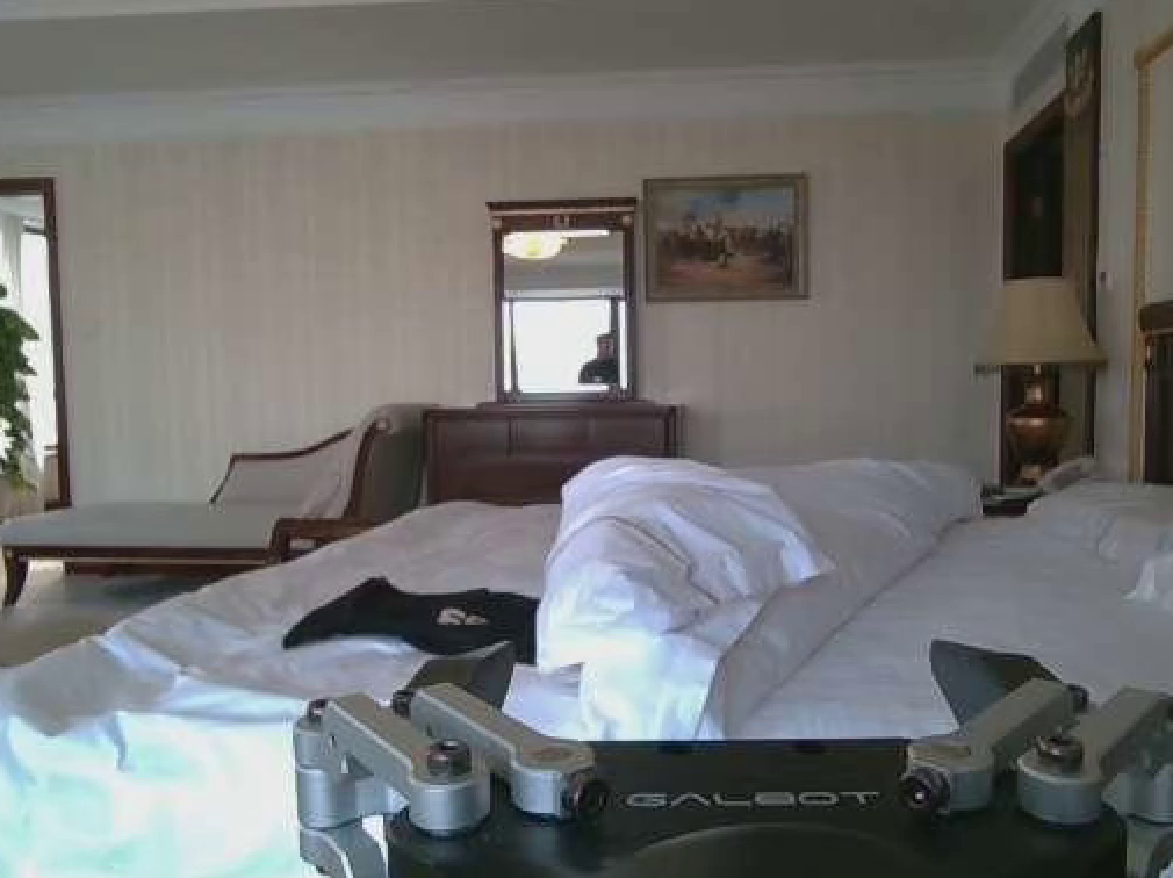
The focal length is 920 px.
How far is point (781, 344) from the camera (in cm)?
431.5
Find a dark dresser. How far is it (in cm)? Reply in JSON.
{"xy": [493, 451], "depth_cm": 399.8}
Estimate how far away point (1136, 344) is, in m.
2.757
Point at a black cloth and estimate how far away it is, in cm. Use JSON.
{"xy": [472, 619], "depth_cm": 126.7}
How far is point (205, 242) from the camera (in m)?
4.475
